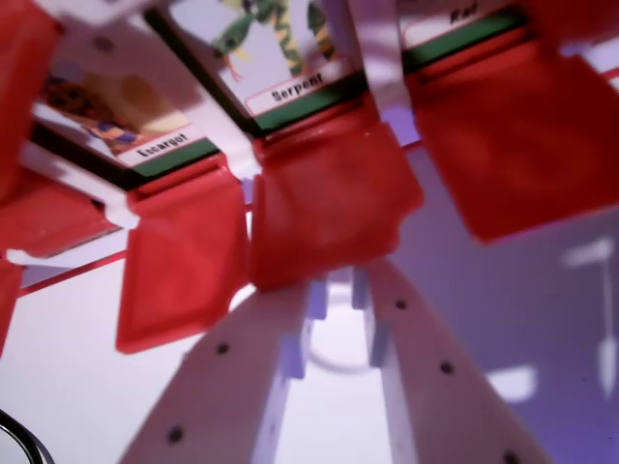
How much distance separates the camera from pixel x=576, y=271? I'd estimate 9.5 cm.
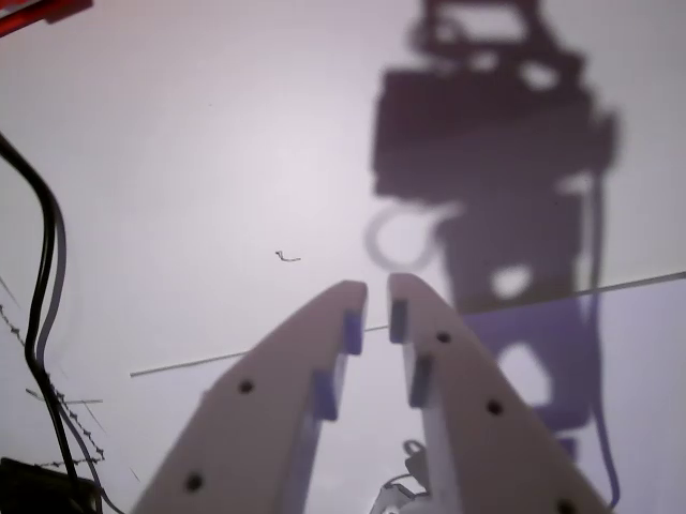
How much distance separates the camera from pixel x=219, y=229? I'd estimate 17.8 cm.
